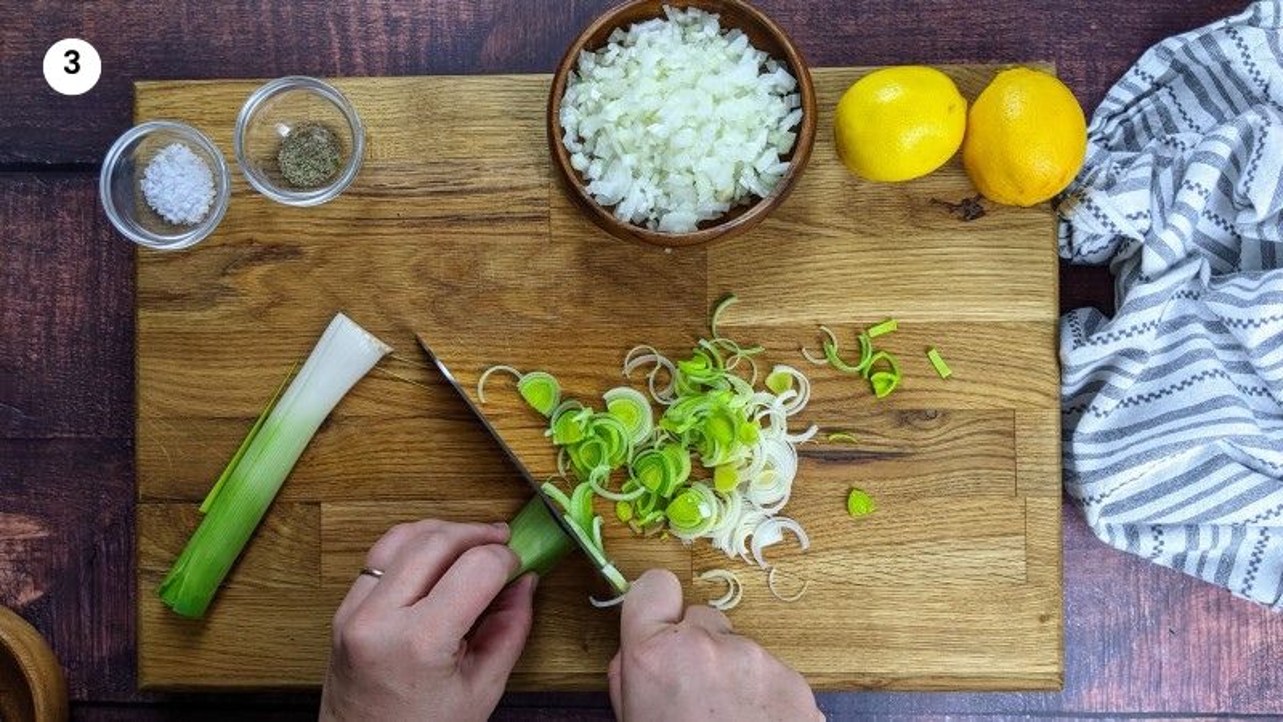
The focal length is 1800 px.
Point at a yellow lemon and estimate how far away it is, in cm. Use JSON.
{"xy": [1023, 138], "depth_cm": 91.0}
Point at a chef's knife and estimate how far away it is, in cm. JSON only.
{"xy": [534, 483], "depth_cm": 95.3}
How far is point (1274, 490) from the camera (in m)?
0.98
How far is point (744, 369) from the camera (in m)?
0.97
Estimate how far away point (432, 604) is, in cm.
91.4
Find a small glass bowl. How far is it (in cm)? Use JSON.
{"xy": [132, 178], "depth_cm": 99.4}
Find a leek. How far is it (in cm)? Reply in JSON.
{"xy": [267, 464], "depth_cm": 96.9}
